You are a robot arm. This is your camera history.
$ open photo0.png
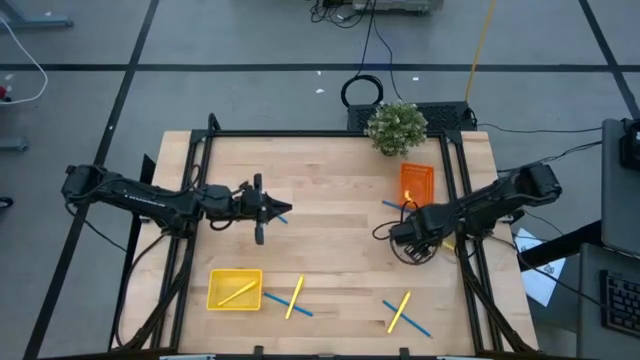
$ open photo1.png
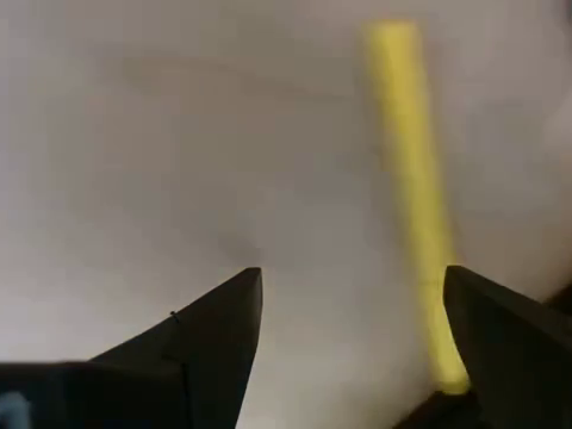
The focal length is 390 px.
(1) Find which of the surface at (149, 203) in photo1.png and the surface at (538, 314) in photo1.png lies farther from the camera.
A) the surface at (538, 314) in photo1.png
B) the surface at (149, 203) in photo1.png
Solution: B
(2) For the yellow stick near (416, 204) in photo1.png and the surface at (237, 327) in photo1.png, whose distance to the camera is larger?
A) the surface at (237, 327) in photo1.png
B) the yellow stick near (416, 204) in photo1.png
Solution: B
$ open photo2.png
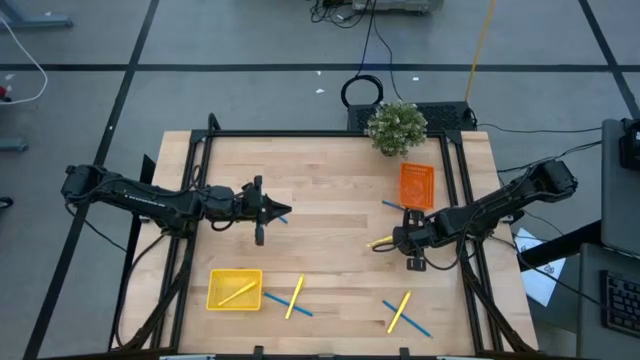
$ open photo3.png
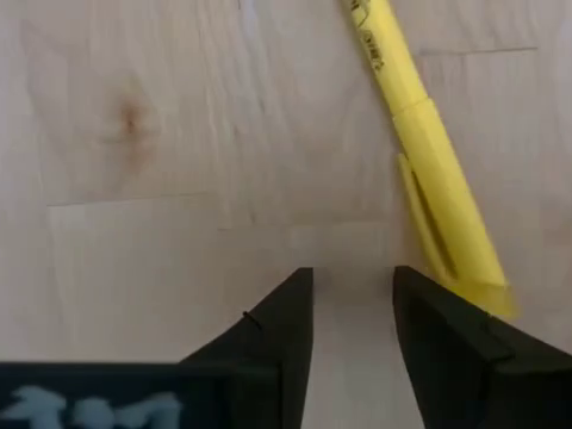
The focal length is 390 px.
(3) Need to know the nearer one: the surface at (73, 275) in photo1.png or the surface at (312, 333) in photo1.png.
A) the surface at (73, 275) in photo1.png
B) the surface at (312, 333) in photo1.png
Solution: A
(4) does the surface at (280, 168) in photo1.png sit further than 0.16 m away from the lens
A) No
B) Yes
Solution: A
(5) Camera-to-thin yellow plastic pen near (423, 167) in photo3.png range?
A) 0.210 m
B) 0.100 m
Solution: B
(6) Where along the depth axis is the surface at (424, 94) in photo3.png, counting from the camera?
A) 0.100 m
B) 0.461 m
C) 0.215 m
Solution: A
